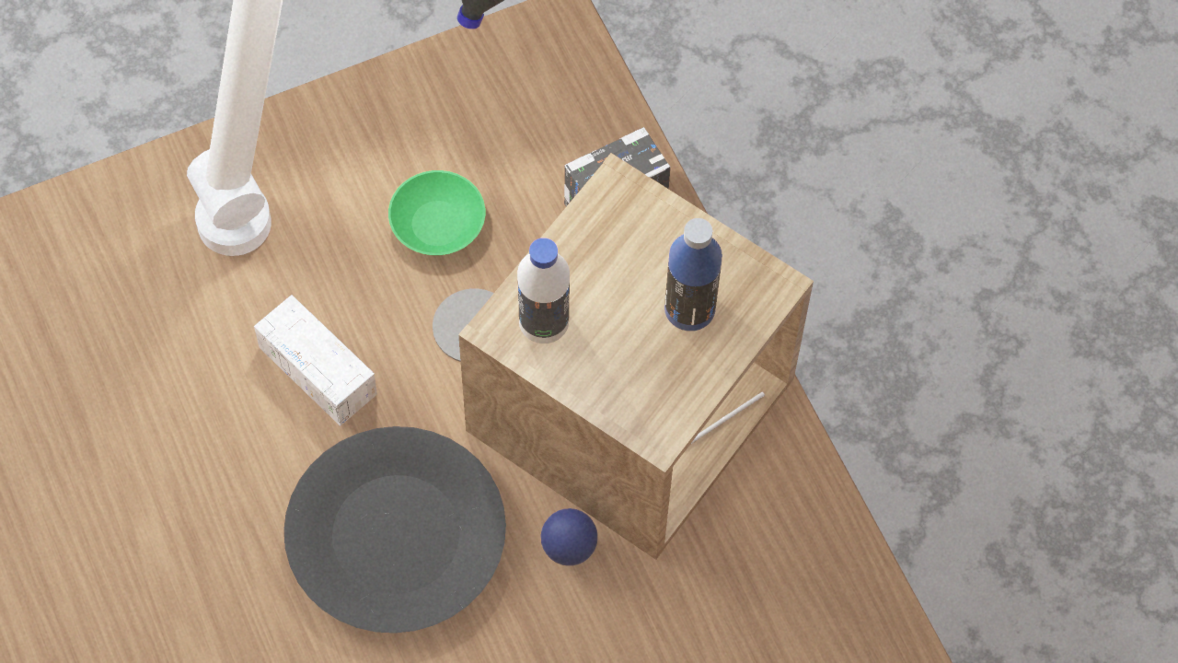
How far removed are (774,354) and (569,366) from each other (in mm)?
331

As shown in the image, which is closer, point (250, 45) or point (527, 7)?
point (250, 45)

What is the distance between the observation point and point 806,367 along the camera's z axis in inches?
156.09

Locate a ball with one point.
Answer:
[569,537]

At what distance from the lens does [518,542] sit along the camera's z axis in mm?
2958

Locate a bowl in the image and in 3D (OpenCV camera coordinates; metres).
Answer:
(436,213), at (-0.191, -0.148, 3.149)

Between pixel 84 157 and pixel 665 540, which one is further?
pixel 84 157

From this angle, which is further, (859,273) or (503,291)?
(859,273)

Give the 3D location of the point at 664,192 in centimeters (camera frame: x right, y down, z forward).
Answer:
(8.7, -15.8, 287.1)

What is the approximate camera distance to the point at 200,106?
416.4cm

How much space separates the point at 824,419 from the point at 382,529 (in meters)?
1.147

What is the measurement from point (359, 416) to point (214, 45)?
1.371 m

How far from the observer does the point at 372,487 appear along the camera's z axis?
9.785 feet

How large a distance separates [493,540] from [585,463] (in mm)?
169

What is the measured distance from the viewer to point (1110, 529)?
384.9 cm

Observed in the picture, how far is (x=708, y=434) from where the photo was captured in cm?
300.6

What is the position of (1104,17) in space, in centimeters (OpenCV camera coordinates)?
(87.7, -53.4, 426.6)

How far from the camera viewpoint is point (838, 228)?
407.7cm

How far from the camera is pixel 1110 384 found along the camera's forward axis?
12.987 feet
